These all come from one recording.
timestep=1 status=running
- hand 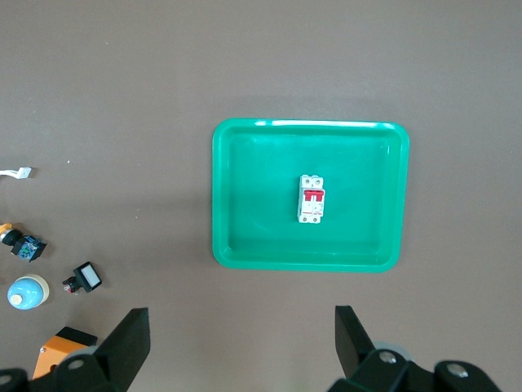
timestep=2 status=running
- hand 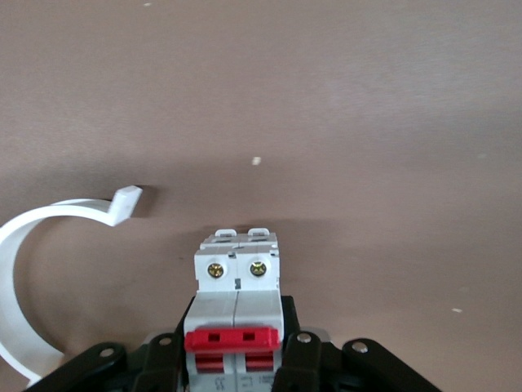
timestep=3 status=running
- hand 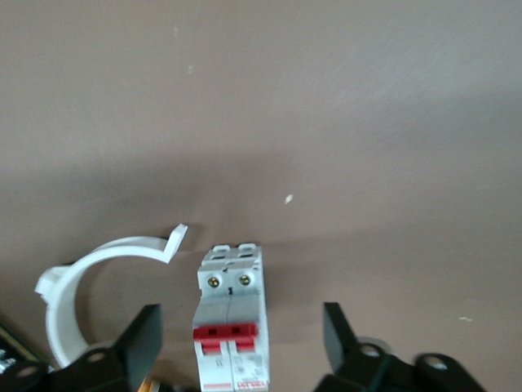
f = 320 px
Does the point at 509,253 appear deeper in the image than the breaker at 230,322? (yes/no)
yes
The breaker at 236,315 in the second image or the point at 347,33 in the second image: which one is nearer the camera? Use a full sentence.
For the breaker at 236,315 in the second image versus the point at 347,33 in the second image, closer to the camera is the breaker at 236,315 in the second image.
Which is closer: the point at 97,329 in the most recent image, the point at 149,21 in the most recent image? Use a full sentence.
Of the point at 97,329 in the most recent image and the point at 149,21 in the most recent image, the camera is closer to the point at 149,21 in the most recent image.
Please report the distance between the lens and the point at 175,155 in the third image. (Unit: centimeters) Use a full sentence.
The estimated depth of the point at 175,155 in the third image from the camera is 20.6cm.
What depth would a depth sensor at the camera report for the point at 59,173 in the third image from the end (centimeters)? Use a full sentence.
The estimated depth of the point at 59,173 in the third image from the end from the camera is 57.7cm.
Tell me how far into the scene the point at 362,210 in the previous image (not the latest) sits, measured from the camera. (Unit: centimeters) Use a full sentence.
The range from the camera to the point at 362,210 in the previous image (not the latest) is 18.9cm.
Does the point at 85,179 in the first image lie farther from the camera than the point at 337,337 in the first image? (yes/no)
yes
